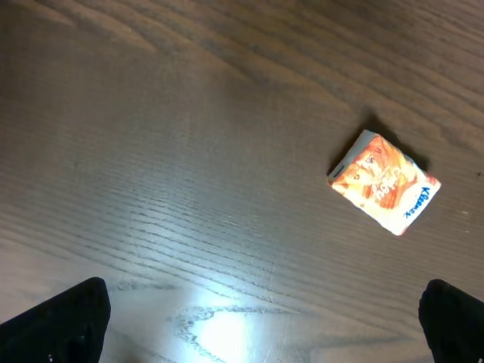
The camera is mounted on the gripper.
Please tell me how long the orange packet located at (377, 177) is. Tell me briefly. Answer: The overall length of the orange packet located at (377, 177) works out to 7.3 centimeters.
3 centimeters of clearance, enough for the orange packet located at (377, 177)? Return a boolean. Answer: False
